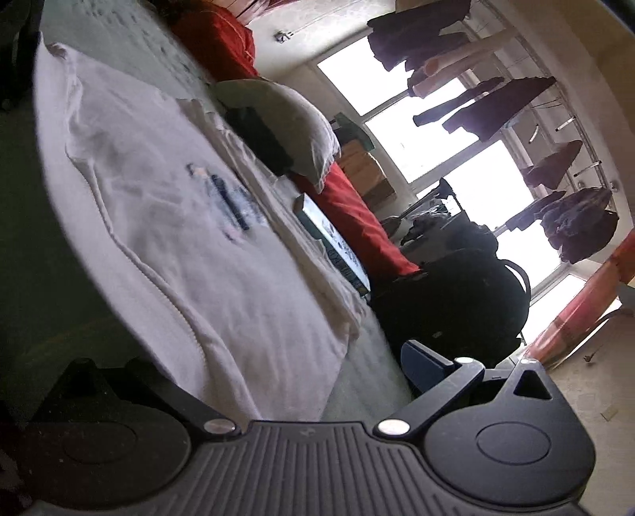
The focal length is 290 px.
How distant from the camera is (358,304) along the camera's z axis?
0.511 meters

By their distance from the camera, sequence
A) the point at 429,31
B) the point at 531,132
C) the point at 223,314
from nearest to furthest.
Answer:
the point at 223,314
the point at 429,31
the point at 531,132

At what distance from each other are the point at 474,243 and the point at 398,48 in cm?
156.5

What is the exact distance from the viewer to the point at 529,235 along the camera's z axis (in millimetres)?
2302

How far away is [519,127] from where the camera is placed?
197.6 centimetres

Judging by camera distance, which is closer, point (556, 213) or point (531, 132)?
point (556, 213)

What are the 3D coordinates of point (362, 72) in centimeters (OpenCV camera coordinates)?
(52.6, -191.5, 233.7)

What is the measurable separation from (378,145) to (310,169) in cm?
198.0

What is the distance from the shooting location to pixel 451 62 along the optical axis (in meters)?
1.267

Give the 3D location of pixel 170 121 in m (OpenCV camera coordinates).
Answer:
(-0.164, -0.181, 0.295)

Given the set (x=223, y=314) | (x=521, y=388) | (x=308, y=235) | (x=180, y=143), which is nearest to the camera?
(x=521, y=388)

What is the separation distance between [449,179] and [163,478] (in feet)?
9.467

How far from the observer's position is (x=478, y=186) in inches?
93.88

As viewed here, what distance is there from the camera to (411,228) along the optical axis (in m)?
2.149

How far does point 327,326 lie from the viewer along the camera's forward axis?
346 millimetres

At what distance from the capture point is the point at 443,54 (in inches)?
49.04

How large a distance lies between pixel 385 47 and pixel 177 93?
6.880 feet

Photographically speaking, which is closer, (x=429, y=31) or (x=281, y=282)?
(x=281, y=282)

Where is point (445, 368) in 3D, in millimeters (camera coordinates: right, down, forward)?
(50, 35, 95)

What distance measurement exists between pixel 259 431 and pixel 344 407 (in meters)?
0.246

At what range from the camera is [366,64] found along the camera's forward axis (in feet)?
7.565

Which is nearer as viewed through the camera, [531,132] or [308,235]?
[308,235]

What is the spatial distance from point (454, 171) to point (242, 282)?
2.756 m
